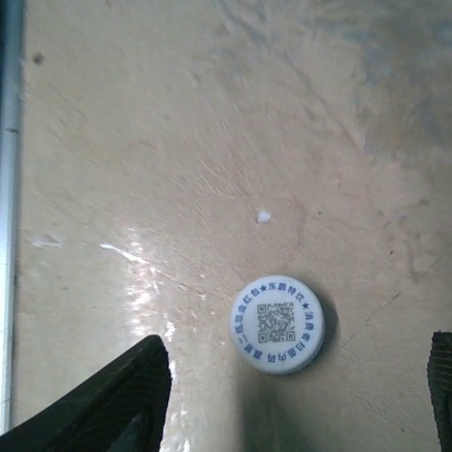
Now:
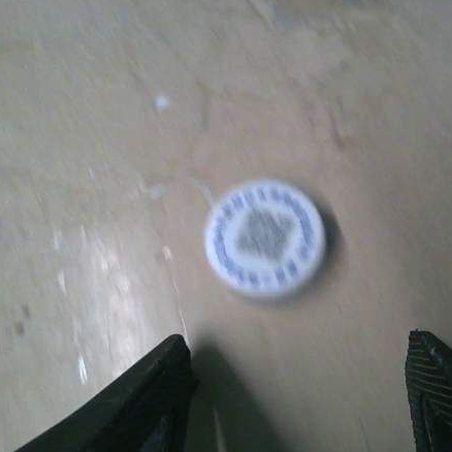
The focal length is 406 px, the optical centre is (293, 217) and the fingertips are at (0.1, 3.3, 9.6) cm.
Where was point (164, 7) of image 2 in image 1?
[270, 124]
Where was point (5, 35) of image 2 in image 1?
[133, 133]
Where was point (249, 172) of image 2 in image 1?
[334, 291]
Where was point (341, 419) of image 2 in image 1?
out of view
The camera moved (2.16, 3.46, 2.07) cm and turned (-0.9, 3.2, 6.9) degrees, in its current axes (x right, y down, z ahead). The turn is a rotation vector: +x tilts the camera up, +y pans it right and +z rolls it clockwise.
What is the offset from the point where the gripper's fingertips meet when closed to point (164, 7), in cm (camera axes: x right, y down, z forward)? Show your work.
In image 1: (270, 124)
Lens distortion: small
With the camera's turn undone = (270, 124) rotated by (0.9, -3.2, -6.9) degrees = (236, 122)
Disparity in y = 122 - 7 = 115 px
Pixels from centre = 122 - 217 = -95 px
Depth = (focal length * move down - pixels from centre * move ahead) / disparity = (406 * 3.46 - (-95) * 2.07) / 115 = (1404.76 - (-196.65)) / 115 = 1601.41 / 115 = 13.9 cm
Right of the camera = (x - centre x) * depth / focal length = (164 - 293) * 13.9 / 406 = -4.4 cm
Down from the camera = (y - centre y) * depth / focal length = (7 - 217) * 13.9 / 406 = -7.2 cm
Offset = (right, down, depth) - fingertips = (-4.4, -7.2, 13.9) - (0.1, 3.3, 9.6) = (-4.5, -10.5, 4.3) cm
Would closing now pinch that exact spot? no
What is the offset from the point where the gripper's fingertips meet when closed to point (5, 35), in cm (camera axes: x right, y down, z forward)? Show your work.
In image 1: (133, 133)
Lens distortion: small
With the camera's turn undone = (133, 133) rotated by (0.9, -3.2, -6.9) degrees = (96, 146)
Disparity in y = 146 - 35 = 111 px
Pixels from centre = 146 - 217 = -71 px
Depth = (focal length * move down - pixels from centre * move ahead) / disparity = (406 * 3.46 - (-71) * 2.07) / 111 = (1404.76 - (-146.97)) / 111 = 1551.73 / 111 = 14.0 cm
Right of the camera: about -10.1 cm
Down from the camera: about -6.4 cm
Offset = (right, down, depth) - fingertips = (-10.1, -6.4, 14.0) - (0.1, 3.3, 9.6) = (-10.2, -9.7, 4.4) cm
Would closing now pinch that exact spot? no
